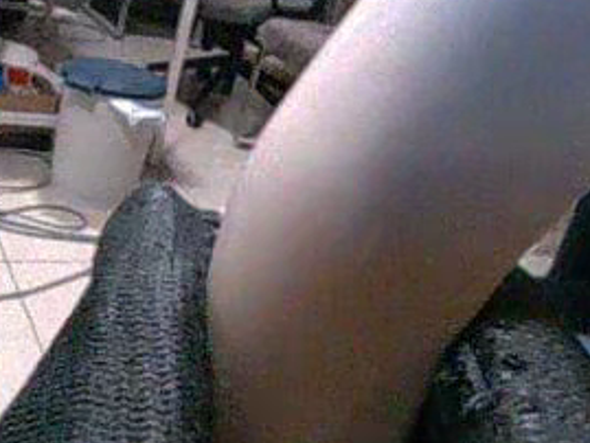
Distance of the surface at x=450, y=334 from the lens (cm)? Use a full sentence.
The z-distance from the camera to the surface at x=450, y=334 is 7.0 cm.
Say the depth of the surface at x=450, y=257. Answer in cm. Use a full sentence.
The depth of the surface at x=450, y=257 is 6.5 cm.
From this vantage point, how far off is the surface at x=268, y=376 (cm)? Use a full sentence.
The estimated depth of the surface at x=268, y=376 from the camera is 7.0 cm.
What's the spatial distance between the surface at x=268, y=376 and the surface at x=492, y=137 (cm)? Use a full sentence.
The direct distance between the surface at x=268, y=376 and the surface at x=492, y=137 works out to 2.5 cm.
